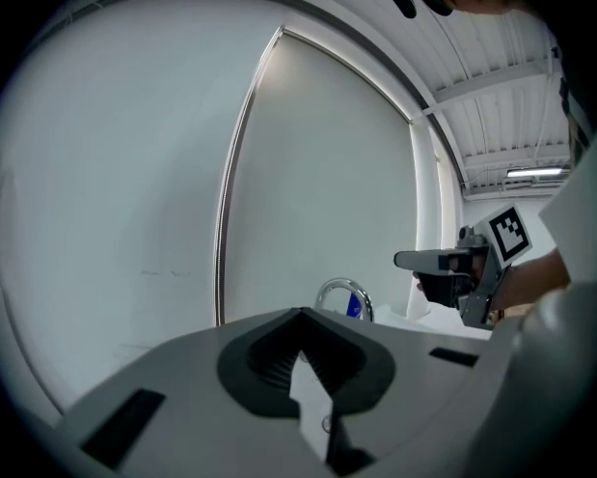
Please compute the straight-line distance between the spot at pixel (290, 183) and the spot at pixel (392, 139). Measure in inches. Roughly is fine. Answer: 39 inches
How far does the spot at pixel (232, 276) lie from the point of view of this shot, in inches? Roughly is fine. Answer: 17 inches
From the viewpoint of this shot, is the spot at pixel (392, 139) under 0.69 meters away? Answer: no
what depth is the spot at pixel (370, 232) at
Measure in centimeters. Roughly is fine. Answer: 72 centimeters
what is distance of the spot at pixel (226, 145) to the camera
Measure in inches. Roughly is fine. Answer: 11 inches
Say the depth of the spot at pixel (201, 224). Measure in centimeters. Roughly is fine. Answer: 27 centimeters
